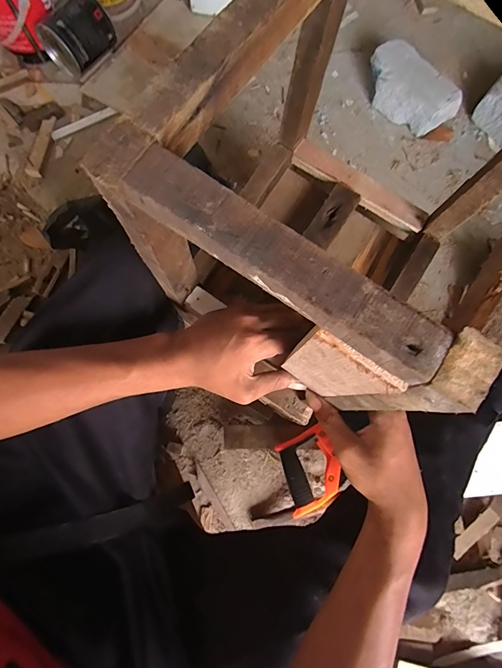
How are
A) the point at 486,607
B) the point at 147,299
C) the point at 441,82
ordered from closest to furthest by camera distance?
1. the point at 147,299
2. the point at 486,607
3. the point at 441,82

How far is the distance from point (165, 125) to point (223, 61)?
0.157 ft

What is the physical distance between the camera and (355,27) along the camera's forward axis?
0.886 m

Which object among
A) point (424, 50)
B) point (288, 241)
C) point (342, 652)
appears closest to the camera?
point (288, 241)

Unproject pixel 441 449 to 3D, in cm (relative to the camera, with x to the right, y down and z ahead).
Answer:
(26.7, 16.3, 51.0)

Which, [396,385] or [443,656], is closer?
[396,385]

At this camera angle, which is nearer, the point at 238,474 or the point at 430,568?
the point at 430,568

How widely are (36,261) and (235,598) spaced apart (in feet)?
2.435

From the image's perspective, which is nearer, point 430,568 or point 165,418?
point 430,568

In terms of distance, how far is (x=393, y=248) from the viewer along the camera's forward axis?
43.8 centimetres

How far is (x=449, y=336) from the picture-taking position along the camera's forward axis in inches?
6.36

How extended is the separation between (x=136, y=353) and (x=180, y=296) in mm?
71

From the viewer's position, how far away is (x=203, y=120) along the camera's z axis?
203 mm

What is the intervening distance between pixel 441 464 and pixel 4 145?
1.042 meters

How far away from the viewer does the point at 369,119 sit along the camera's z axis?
839mm

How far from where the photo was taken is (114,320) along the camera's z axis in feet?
1.221

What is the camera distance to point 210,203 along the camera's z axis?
17.0cm

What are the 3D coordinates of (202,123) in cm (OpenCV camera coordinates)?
(-2.7, -11.8, 20.4)

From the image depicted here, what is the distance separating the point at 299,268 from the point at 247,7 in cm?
14.8

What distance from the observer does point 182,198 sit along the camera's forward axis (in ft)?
0.557

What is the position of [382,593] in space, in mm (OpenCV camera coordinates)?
(105, 208, 292)

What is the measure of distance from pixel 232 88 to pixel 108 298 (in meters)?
0.232

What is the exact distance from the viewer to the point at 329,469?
63.4cm
